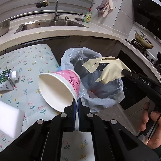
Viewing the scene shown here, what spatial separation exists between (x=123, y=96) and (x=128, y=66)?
2.211 ft

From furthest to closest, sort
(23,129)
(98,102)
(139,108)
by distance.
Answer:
(139,108)
(98,102)
(23,129)

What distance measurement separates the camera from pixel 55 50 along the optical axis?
0.451m

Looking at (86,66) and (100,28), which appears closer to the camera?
(86,66)

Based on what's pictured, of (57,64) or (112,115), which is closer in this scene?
(57,64)

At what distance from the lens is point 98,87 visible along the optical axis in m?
0.422

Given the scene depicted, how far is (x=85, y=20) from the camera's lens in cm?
77.4

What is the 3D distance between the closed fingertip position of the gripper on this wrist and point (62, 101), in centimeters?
3.6

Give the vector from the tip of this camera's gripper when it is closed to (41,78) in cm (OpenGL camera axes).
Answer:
(-6.9, 3.9, -0.2)

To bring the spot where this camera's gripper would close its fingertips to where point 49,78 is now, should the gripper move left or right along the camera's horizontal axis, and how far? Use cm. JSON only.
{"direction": "left", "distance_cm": 5.3}

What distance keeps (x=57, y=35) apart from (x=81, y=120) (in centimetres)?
43.7

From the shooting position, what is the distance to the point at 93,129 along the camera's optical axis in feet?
0.181

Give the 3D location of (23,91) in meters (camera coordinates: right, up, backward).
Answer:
(-0.155, -0.030, -0.166)

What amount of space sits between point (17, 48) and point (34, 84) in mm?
286

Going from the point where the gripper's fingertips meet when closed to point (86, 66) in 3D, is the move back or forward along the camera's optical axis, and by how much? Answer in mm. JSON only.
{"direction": "forward", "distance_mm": 78}

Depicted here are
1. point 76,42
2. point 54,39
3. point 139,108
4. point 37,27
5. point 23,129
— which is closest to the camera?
point 23,129

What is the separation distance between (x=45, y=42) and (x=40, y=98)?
341 mm

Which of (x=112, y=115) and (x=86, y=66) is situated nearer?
(x=86, y=66)

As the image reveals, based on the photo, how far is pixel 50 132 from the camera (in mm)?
48

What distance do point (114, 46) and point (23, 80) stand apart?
93.9cm

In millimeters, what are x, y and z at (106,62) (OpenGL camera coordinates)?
(68, 46, -189)

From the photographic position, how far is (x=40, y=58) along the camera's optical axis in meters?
0.261

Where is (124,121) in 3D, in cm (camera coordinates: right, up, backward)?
(67.3, -61.6, -88.6)

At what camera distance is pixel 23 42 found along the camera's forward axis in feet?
0.900

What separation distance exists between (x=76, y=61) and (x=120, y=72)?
18.7cm

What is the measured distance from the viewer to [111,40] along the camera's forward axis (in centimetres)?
68.5

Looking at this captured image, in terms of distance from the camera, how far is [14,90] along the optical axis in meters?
0.156
